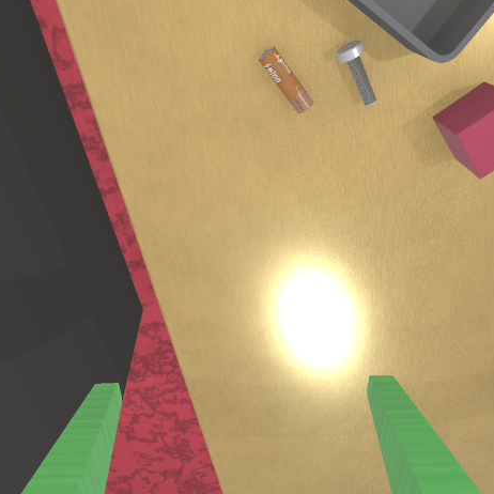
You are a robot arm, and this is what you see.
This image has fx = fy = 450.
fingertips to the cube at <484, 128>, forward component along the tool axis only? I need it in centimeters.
21 centimeters

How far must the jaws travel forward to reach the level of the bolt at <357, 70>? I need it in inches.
10 inches

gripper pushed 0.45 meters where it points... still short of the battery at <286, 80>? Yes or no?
No

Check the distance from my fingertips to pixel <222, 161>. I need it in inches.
10 inches

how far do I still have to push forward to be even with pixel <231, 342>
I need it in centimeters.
26 centimeters

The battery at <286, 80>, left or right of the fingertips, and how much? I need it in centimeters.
4 centimeters right

